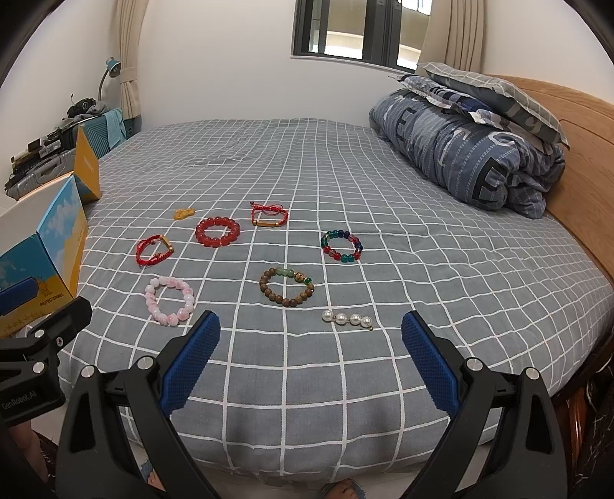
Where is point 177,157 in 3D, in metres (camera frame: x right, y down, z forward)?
(-0.506, -0.344, 0.730)

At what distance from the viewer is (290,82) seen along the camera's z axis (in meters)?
1.02

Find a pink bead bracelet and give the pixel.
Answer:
[169, 299]

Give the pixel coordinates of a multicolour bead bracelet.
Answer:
(341, 245)

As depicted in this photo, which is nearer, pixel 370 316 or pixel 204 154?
pixel 370 316

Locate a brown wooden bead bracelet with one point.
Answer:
(287,287)

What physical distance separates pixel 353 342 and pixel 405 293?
4.07 inches

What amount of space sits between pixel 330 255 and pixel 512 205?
68.3cm

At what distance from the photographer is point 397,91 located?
955mm

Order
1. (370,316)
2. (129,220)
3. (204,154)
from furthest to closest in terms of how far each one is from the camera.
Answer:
(204,154) > (129,220) > (370,316)

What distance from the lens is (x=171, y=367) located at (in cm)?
6.4

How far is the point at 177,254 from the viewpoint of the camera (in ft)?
0.96

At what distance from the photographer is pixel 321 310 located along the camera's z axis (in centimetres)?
24.6

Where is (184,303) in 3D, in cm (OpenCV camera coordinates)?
(-14.0, 5.8, 22.5)

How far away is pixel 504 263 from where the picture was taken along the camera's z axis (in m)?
0.32

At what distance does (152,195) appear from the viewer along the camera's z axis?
448 millimetres

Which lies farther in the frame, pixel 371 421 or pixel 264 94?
pixel 264 94

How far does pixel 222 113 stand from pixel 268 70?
34.5 cm

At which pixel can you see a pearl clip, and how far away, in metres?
[347, 319], 0.234 metres

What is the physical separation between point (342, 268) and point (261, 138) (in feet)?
2.83

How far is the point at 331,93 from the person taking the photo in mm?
1065
